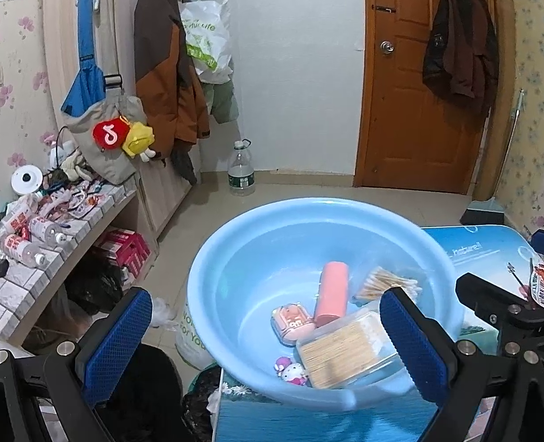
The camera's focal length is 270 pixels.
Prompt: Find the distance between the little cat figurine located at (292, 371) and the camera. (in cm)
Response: 23.2cm

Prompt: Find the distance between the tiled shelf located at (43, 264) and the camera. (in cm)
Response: 53.2cm

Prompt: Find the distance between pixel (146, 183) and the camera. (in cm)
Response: 105.4cm

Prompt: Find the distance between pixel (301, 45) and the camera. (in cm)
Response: 127.2cm

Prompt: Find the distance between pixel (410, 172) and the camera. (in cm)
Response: 162.8cm

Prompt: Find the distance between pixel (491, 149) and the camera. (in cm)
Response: 130.7cm

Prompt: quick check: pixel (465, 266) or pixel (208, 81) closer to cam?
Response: pixel (465, 266)

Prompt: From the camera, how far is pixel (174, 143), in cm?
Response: 101.7cm

